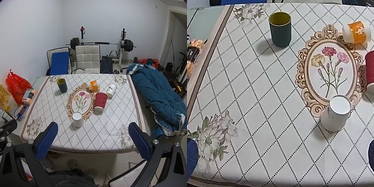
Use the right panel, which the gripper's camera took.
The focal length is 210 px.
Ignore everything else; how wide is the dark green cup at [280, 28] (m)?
0.070 m
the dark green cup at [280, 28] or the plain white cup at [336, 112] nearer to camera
the plain white cup
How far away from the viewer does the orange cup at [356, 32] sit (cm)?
66.1 cm
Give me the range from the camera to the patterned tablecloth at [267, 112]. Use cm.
58.9 cm
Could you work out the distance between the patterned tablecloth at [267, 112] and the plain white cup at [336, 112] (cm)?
20.4 cm
